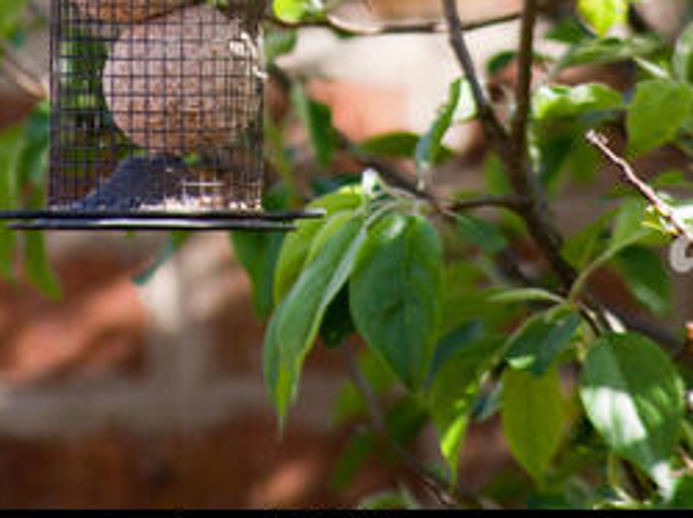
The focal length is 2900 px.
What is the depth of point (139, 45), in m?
1.258
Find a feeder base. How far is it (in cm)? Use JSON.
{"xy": [148, 220], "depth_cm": 115.7}
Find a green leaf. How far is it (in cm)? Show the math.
Position in the image: (309, 306)
Opposite edges: (278, 414), (350, 214)
Size in pixels = √((350 - 278)² + (414 - 214)²) = 213 px
True size ≈ 9.1 cm
Distance from the camera = focal length × true size / size in pixels = 2900 × 9.1 / 213 = 123.9 cm
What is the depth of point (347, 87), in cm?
178.9
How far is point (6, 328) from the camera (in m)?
1.830
